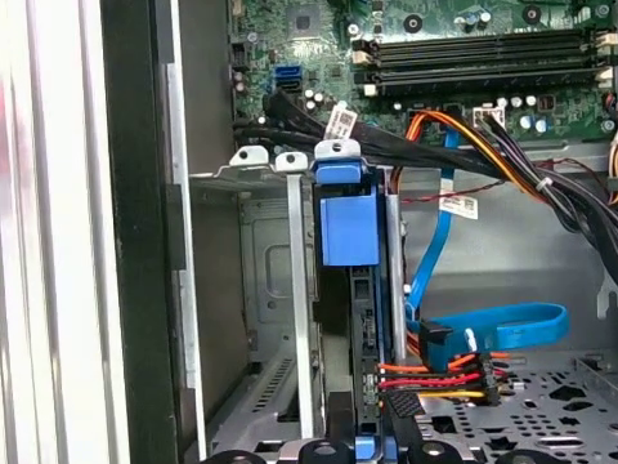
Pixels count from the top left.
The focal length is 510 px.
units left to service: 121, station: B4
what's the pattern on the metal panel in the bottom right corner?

Punched holes and cutouts

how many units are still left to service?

There are 121 units left to service.

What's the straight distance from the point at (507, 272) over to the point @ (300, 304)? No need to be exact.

0.20 m

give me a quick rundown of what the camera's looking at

It's the inside of an open desktop computer case, with a green circuit board along the top and a metal drive bay area below it. A blue plastic part sits upright near the middle, with bundles of black and coloured cables to its right. A bright white ribbed surface runs down the left side.

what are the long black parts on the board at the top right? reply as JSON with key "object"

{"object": "memory slots"}

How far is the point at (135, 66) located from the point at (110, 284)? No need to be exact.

0.23 m

